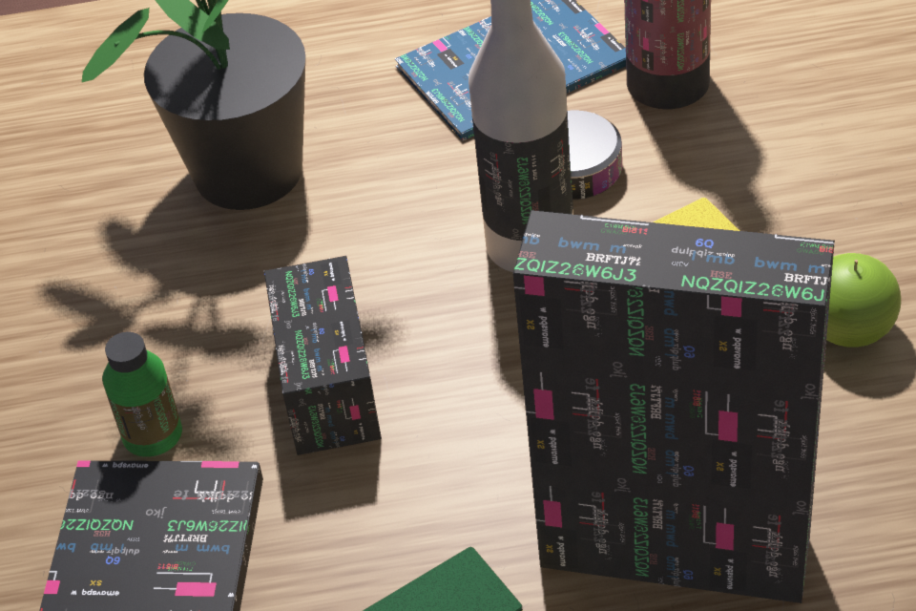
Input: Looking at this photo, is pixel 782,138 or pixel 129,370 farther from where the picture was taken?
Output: Probably pixel 782,138.
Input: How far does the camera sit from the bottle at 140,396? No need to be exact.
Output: It's roughly 147 centimetres from the lens.
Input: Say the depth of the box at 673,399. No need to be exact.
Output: Its depth is about 125 centimetres.
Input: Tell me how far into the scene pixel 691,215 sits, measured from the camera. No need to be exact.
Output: 161 centimetres, roughly.
